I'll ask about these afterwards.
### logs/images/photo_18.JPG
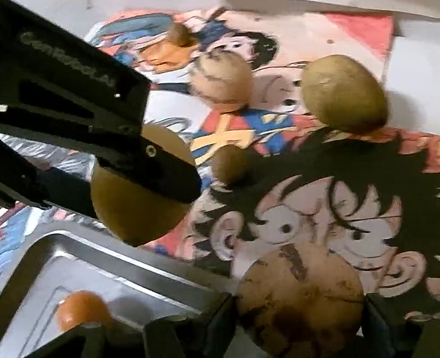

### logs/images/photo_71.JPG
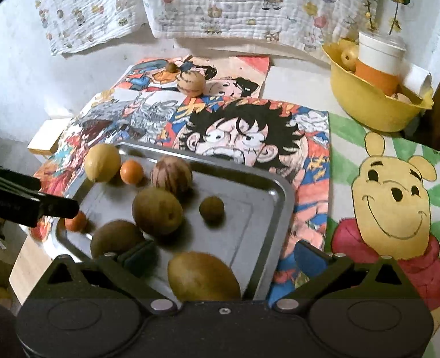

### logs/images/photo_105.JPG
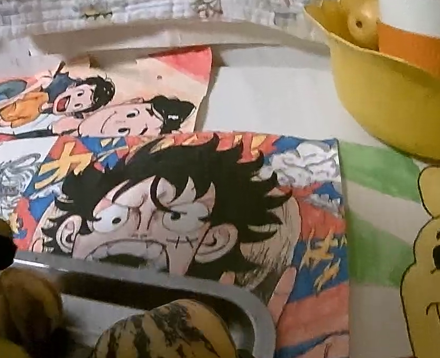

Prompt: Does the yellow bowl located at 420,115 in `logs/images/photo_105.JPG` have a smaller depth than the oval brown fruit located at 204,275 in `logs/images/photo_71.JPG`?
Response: no

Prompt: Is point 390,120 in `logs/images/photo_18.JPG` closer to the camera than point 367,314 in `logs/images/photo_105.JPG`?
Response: no

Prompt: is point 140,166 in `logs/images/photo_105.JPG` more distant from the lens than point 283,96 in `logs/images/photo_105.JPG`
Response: no

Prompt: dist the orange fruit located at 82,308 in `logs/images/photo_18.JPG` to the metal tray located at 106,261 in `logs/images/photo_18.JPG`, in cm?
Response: 4.7 cm

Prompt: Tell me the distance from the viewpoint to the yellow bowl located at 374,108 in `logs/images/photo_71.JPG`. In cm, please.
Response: 24.5 cm

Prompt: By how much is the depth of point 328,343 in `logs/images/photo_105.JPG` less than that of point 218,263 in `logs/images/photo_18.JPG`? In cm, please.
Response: 5.4 cm

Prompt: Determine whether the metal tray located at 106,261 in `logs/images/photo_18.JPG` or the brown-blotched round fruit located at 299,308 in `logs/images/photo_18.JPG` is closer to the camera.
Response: the brown-blotched round fruit

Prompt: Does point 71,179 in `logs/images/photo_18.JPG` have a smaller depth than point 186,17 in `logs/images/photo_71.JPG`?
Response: yes

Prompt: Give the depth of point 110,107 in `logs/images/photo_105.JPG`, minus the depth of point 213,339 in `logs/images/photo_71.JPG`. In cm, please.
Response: 38.2 cm

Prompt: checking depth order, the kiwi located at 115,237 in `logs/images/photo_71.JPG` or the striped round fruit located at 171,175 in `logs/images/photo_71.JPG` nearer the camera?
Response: the kiwi

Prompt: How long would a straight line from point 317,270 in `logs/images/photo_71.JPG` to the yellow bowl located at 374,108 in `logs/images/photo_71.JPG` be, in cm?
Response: 28.0 cm

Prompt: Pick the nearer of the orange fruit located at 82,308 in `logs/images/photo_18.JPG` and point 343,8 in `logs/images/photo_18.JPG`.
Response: the orange fruit located at 82,308 in `logs/images/photo_18.JPG`

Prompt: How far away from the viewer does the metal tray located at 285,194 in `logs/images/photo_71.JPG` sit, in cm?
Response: 23.6 cm

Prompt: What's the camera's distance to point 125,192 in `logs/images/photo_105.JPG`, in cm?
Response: 30.8 cm

